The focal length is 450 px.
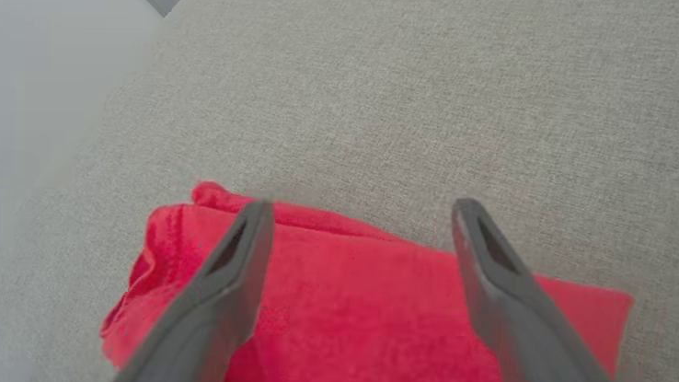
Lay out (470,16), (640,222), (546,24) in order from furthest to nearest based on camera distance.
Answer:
(470,16), (546,24), (640,222)

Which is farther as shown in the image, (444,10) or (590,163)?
(444,10)

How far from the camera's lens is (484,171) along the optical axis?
211 millimetres

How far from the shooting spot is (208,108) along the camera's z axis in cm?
35.2

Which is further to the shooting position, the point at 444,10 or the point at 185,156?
the point at 185,156

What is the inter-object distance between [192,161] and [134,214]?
0.185 ft

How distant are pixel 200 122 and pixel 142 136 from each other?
68 millimetres

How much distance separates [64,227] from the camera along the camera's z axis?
1.242 ft

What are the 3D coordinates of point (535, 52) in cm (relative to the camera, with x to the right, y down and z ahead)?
(10.6, -7.4, 23.3)

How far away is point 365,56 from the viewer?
294 millimetres

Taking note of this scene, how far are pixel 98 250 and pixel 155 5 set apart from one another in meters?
0.748

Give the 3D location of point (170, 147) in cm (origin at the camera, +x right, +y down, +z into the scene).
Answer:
(-12.6, -3.3, 35.1)

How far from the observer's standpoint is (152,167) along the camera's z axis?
1.148ft

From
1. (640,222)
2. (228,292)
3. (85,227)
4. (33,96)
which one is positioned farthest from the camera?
(33,96)

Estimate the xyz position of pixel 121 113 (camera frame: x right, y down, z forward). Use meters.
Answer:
(-0.200, -0.071, 0.429)

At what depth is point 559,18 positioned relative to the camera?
0.785 feet

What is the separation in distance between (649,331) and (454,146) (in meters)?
0.115

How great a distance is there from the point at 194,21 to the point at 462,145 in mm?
345

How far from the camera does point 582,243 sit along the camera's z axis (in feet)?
0.576

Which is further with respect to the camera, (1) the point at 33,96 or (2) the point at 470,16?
(1) the point at 33,96

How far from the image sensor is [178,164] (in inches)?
13.15

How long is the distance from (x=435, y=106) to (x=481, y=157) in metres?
0.045

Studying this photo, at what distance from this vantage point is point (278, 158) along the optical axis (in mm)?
283
